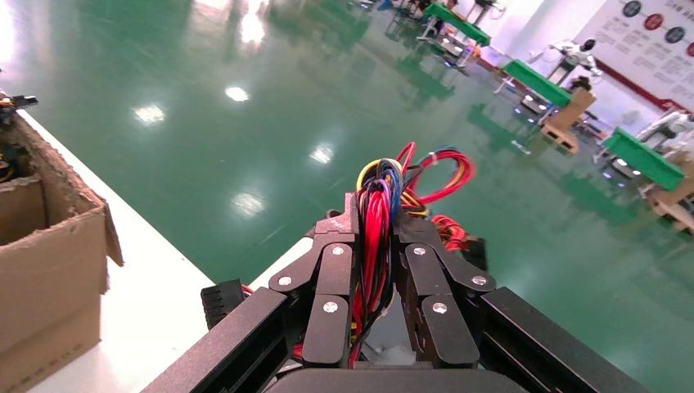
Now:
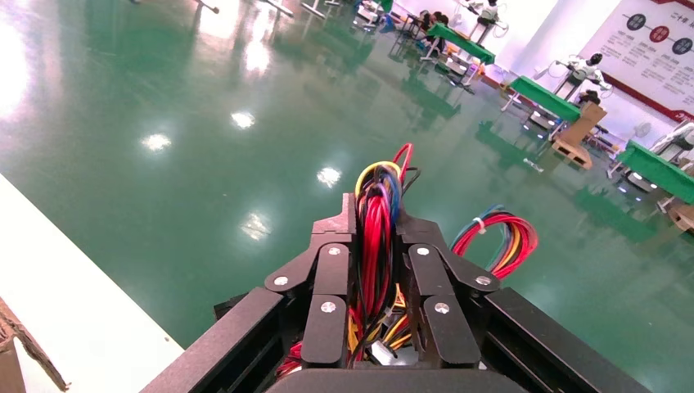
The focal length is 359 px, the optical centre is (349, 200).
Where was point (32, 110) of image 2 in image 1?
[32, 73]
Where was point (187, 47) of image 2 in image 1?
[184, 16]
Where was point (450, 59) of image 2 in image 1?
[446, 39]
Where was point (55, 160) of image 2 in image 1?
[57, 123]
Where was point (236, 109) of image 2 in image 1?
[232, 81]
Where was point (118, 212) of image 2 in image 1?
[119, 174]
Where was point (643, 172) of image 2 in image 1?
[628, 159]
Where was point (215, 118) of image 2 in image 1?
[212, 89]
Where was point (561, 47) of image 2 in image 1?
[557, 32]
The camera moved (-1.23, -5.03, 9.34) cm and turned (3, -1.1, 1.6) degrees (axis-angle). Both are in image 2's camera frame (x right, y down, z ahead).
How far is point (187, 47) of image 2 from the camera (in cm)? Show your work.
Match in image 1: (184, 16)
Lens distortion: small
Without the rotation = (184, 16) rotated by (-3, 1.1, -1.6) degrees = (192, 45)
Disparity in x = 192 - 187 = 5 px, too small to triangulate
Estimated depth ≈ 256.0 cm
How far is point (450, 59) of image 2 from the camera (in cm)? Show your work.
Match in image 1: (446, 39)
Lens distortion: small
Without the rotation = (446, 39) rotated by (-3, 1.1, -1.6) degrees = (447, 58)
Disparity in x = 447 - 450 = -3 px, too small to triangulate
Estimated depth ≈ 509.3 cm
